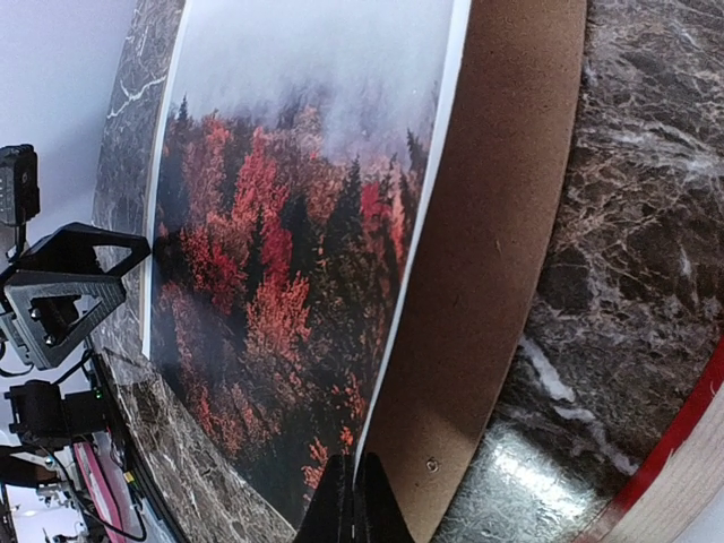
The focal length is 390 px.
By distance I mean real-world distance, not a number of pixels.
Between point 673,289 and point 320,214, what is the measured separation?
12.0cm

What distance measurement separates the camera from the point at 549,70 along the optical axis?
8.8 cm

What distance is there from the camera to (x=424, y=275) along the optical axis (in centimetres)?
11.8

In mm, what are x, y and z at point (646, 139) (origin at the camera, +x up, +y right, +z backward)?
(33, 74, -74)

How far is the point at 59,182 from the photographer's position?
1.542 feet

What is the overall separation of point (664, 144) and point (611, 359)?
5.7cm

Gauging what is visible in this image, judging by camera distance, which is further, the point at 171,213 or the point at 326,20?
the point at 171,213

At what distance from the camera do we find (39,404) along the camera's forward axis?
0.374 m

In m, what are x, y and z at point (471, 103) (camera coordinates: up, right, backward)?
(0.050, 0.036, -0.104)

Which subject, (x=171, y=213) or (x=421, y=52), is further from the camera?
(x=171, y=213)

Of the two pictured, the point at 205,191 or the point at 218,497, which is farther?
the point at 218,497

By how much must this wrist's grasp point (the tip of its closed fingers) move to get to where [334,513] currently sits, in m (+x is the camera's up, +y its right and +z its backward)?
(0.006, -0.004, 0.029)

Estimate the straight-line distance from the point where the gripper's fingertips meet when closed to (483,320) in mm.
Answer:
55

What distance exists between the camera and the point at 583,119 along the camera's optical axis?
0.085 meters

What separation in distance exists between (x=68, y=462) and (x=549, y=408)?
58.81 inches

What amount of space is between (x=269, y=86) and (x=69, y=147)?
49.8 cm

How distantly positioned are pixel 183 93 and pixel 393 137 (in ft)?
0.658

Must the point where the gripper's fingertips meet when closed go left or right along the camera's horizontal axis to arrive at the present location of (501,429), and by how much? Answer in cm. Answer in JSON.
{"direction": "right", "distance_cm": 4.5}

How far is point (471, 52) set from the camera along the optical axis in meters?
0.102

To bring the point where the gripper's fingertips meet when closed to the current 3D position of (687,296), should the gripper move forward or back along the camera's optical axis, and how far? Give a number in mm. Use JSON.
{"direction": "back", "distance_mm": 24}

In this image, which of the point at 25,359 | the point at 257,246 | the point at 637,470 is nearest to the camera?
the point at 637,470

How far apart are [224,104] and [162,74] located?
0.506 ft

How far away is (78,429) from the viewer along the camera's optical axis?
412 mm

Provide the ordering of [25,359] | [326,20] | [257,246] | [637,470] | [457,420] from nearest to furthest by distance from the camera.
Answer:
[637,470]
[457,420]
[326,20]
[257,246]
[25,359]

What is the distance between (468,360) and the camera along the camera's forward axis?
10.9 centimetres

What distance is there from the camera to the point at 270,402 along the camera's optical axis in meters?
0.176

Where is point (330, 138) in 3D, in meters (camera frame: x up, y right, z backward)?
(0.051, -0.008, -0.143)
